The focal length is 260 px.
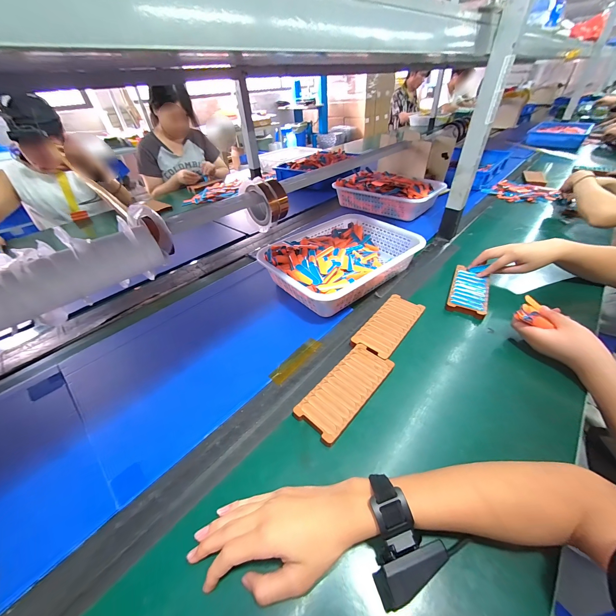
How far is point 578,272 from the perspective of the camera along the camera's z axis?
23.87 inches

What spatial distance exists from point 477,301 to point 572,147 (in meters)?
1.685

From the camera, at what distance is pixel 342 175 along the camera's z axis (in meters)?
1.051

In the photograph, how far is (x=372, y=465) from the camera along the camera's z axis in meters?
0.347

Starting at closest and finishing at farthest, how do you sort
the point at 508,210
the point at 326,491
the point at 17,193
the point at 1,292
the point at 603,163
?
1. the point at 326,491
2. the point at 1,292
3. the point at 508,210
4. the point at 17,193
5. the point at 603,163

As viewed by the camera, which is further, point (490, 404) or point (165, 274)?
point (165, 274)

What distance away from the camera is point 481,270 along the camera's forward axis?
62.3 cm

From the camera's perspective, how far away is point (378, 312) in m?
0.539

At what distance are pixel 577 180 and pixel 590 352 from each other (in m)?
0.724

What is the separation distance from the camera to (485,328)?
0.515 metres

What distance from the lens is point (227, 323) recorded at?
57.4cm

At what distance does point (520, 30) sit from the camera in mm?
492

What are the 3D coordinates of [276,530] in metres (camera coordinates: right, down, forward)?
(-0.031, 0.216, 0.257)

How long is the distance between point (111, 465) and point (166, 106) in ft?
4.621

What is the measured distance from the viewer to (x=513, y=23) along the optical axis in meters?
0.495

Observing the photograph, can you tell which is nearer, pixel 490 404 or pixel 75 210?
pixel 490 404

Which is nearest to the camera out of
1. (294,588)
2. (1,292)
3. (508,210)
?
(294,588)

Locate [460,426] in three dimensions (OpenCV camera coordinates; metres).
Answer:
(0.223, 0.173, 0.384)

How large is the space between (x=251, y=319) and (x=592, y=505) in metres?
0.536

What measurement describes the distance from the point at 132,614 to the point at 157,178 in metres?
1.525

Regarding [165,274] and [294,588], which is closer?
[294,588]

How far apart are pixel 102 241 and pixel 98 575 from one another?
1.461 ft

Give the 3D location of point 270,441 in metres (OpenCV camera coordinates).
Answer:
(-0.054, 0.188, 0.371)
